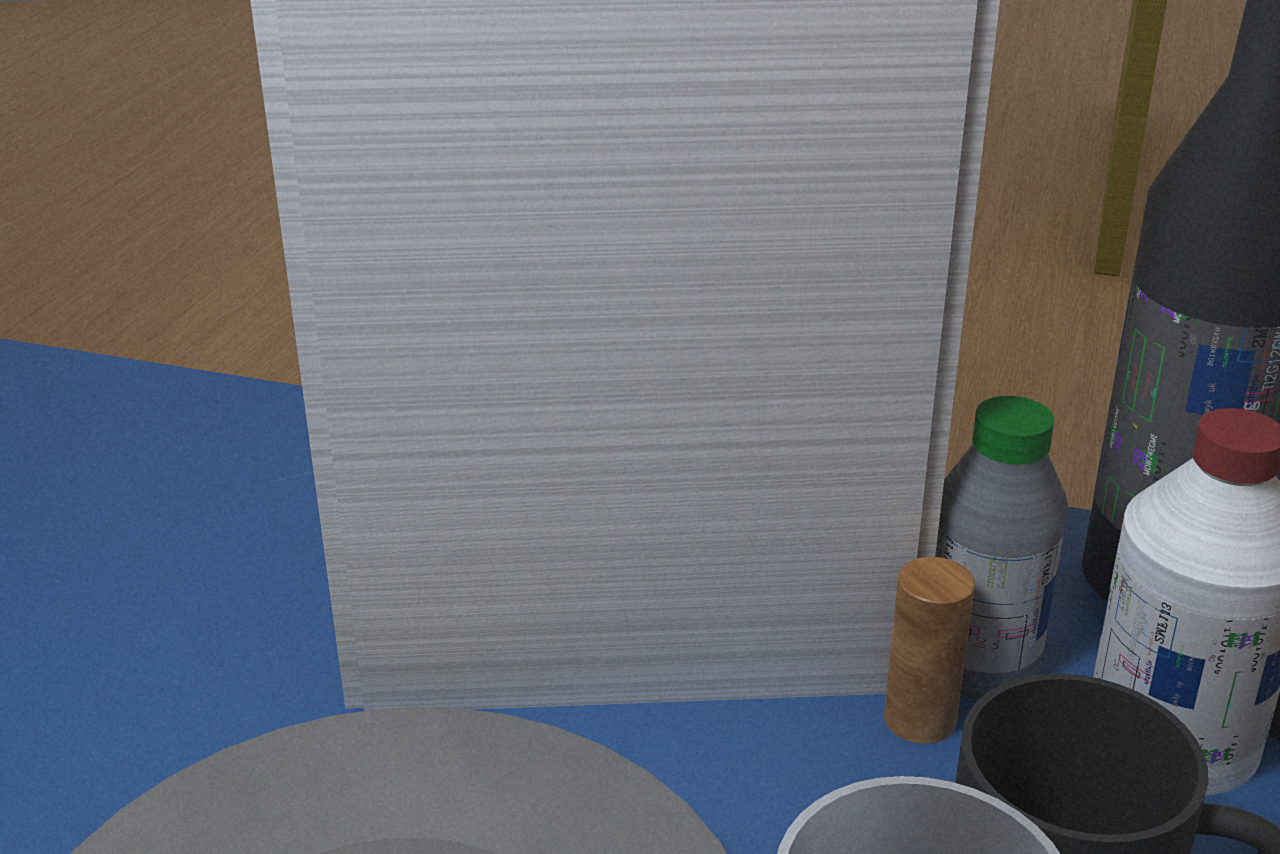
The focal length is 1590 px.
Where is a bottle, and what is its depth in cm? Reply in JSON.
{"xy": [1005, 538], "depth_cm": 62.0}
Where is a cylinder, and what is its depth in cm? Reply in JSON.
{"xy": [928, 649], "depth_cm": 61.6}
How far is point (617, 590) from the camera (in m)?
0.63
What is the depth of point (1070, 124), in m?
2.87
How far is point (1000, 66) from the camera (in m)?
3.14
